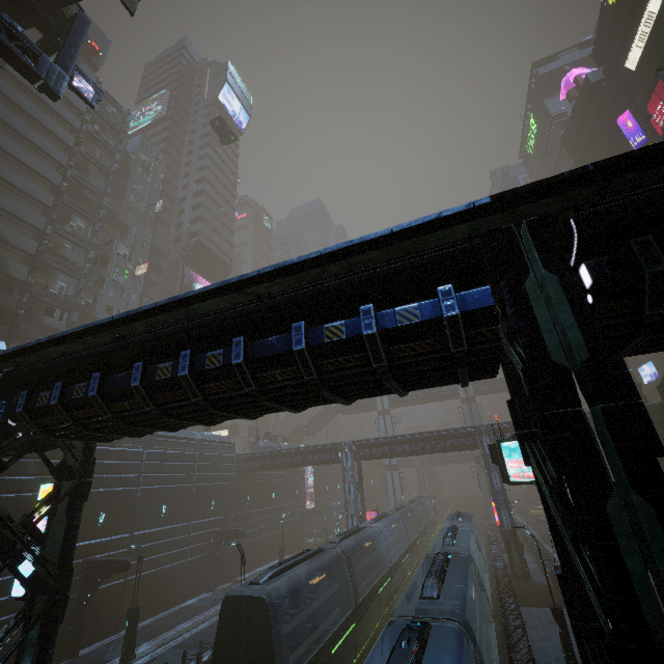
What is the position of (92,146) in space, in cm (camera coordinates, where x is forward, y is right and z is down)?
(4406, -3174, -2458)

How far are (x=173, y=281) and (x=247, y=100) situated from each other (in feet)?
170

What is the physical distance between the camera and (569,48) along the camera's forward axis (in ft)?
219

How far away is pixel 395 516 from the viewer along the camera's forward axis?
108 ft

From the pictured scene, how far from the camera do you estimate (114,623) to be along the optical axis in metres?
22.8

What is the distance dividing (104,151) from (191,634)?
54894 mm

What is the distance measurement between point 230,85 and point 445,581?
87.8m

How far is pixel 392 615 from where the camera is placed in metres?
24.8

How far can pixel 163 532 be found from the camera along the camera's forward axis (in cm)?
2748

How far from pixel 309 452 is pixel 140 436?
28.4m

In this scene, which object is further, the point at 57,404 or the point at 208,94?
the point at 208,94

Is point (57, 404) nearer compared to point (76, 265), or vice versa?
point (57, 404)

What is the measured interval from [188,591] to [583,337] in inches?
1440

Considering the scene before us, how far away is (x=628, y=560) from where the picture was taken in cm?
359

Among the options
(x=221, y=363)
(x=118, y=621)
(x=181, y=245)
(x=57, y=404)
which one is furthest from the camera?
(x=181, y=245)

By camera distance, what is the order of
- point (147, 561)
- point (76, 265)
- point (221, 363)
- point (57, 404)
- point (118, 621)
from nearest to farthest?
point (221, 363) → point (57, 404) → point (118, 621) → point (147, 561) → point (76, 265)

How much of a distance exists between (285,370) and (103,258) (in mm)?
46348

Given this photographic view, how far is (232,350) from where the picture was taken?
6.57 m

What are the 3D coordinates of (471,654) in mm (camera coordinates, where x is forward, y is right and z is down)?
(8805, 3701, 8543)

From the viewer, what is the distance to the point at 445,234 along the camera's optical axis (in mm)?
5648

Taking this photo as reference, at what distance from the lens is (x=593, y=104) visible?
144 ft

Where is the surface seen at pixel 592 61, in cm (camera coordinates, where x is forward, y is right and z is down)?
(6538, 5138, -5322)
